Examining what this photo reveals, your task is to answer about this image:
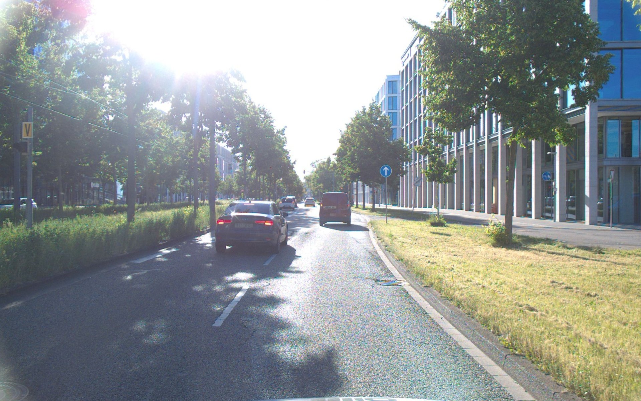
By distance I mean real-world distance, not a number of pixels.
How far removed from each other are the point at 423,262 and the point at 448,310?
3.93 meters

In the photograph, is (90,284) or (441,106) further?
(441,106)

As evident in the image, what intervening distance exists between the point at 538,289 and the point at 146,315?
557cm

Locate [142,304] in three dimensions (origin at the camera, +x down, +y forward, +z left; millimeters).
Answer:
(1447, 7626, 2601)

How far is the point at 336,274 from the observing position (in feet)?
36.4

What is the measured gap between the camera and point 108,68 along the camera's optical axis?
14977 millimetres

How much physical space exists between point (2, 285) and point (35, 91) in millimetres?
26115

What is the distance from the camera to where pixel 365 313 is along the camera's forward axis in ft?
23.9

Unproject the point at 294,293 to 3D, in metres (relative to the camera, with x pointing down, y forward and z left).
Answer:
(1.48, 8.71, 0.51)

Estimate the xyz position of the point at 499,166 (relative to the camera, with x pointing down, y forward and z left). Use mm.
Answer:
(-2680, 49831, -16086)

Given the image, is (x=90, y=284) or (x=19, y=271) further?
(x=90, y=284)

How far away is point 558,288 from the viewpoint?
8.16 meters

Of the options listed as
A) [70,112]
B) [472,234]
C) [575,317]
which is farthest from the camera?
[70,112]

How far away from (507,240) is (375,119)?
1570 inches

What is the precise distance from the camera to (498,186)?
56019 mm

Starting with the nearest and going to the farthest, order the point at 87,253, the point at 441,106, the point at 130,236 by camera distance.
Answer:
the point at 87,253 → the point at 130,236 → the point at 441,106

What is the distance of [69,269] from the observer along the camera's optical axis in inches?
379

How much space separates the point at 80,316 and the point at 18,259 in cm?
244

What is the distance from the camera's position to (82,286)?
29.0 ft

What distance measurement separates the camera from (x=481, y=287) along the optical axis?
8192 mm

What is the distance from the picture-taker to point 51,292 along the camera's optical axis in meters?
8.28

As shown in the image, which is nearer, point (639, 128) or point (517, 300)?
point (517, 300)

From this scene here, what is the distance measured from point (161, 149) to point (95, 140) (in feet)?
50.1
